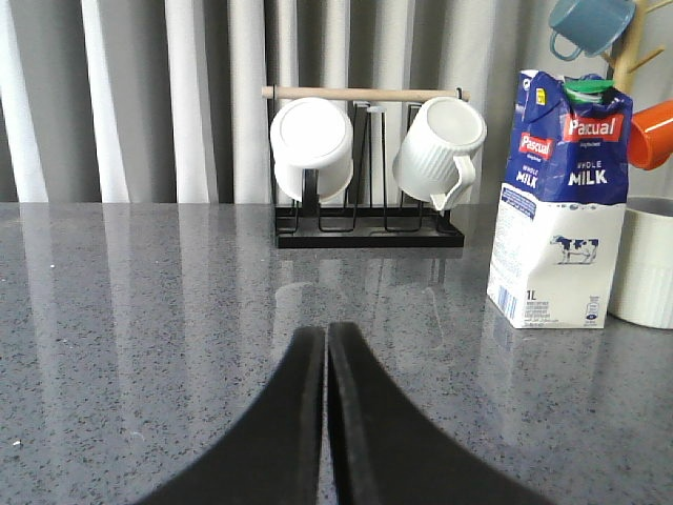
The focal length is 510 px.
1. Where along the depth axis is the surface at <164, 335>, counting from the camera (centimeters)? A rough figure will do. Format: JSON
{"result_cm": 40}
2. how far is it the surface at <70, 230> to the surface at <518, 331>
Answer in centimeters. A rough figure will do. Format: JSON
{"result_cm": 51}
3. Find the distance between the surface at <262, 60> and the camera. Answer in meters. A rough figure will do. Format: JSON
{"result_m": 0.71}
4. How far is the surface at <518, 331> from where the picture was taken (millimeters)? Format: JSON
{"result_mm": 416}
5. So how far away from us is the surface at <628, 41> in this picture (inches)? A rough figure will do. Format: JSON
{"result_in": 25}
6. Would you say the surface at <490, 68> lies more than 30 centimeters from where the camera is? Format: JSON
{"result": true}
